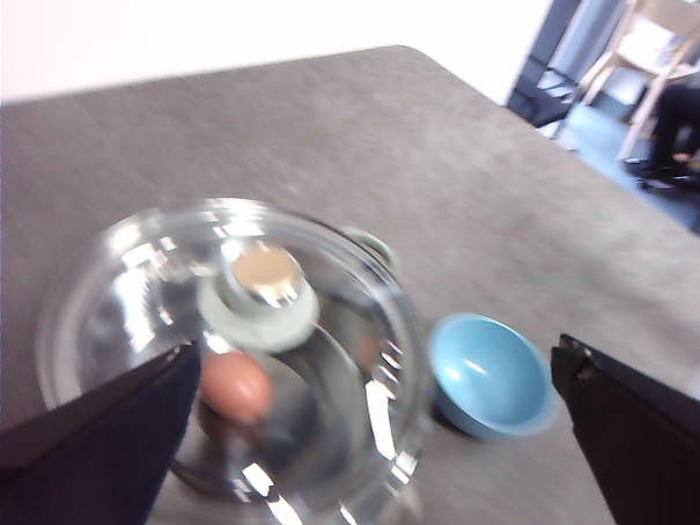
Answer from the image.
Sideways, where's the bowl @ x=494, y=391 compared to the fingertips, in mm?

Right: 112 millimetres.

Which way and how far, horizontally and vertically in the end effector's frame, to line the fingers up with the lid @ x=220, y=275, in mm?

Left: 94 millimetres, down: 52 millimetres.

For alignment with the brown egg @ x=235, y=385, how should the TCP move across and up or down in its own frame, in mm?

Left: 102 millimetres, down: 150 millimetres.

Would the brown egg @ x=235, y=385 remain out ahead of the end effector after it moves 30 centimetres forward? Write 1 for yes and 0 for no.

0

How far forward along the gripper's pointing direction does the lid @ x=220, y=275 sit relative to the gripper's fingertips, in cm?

17.1 centimetres.

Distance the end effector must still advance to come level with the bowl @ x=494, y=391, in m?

0.316 metres.

